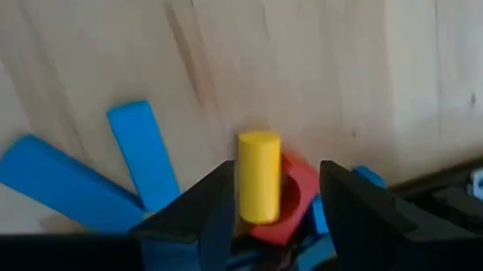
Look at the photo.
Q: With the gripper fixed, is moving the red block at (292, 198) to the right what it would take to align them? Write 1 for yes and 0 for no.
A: 0
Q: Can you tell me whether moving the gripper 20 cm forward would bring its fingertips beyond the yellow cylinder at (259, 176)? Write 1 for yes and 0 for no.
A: 1
